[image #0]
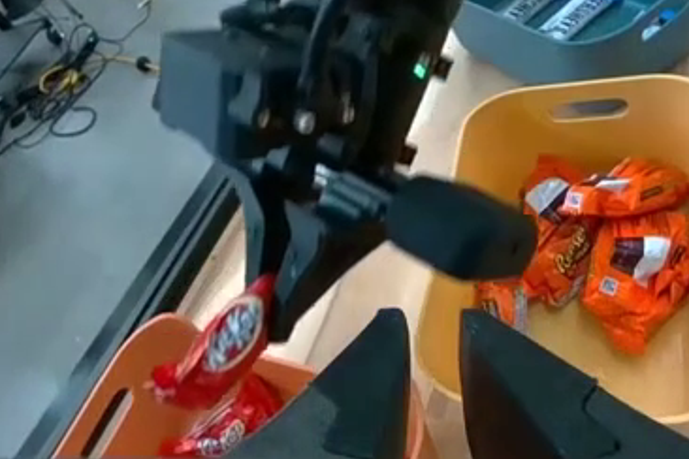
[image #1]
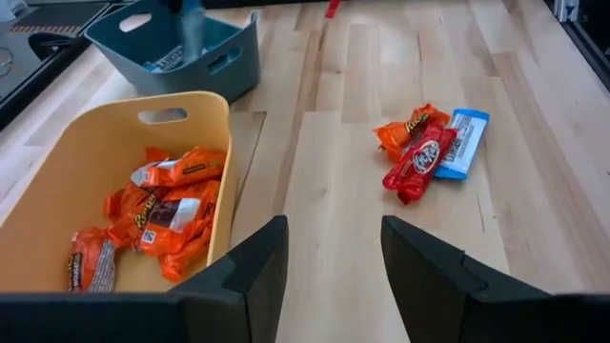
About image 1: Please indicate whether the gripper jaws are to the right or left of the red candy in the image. left
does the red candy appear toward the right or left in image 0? left
